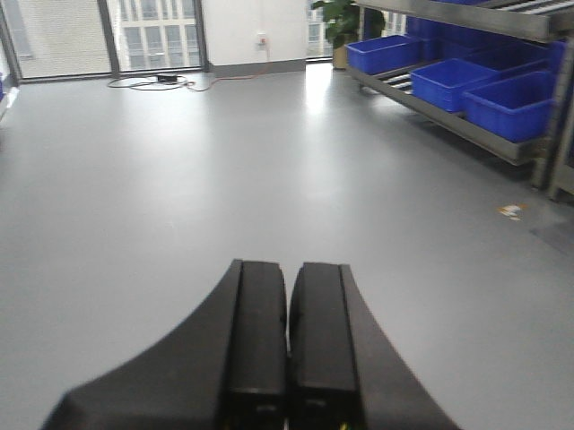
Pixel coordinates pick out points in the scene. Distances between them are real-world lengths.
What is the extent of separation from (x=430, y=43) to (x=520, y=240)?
1.810 meters

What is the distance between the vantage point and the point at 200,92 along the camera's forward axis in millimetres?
3556

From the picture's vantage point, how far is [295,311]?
119 mm

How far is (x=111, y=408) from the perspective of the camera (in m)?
0.073

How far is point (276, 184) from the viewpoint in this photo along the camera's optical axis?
7.100ft

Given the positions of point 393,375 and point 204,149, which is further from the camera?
point 204,149

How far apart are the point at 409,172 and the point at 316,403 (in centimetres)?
226.6

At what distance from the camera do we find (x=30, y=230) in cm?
183.6

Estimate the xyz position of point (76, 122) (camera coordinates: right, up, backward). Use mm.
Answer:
(-1333, 495, -2985)

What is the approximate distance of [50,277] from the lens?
61.90 inches

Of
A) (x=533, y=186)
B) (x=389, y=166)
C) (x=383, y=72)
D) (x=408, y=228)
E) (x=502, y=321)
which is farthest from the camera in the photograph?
(x=383, y=72)

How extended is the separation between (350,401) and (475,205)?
2.058m

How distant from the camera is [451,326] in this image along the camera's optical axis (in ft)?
4.458

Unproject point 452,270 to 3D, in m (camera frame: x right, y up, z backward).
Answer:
(0.624, -0.266, -1.584)

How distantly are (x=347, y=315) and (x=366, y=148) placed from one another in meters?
2.482

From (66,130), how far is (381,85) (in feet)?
6.737

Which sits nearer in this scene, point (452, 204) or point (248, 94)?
point (452, 204)

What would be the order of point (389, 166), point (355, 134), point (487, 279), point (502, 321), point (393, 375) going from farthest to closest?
point (355, 134), point (389, 166), point (487, 279), point (502, 321), point (393, 375)

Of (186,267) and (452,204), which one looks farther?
(452,204)

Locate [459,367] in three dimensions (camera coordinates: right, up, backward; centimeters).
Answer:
(50.3, -47.2, -123.0)

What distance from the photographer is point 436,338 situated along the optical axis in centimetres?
132.0

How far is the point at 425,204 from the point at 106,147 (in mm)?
1795

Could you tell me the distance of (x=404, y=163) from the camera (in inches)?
92.45
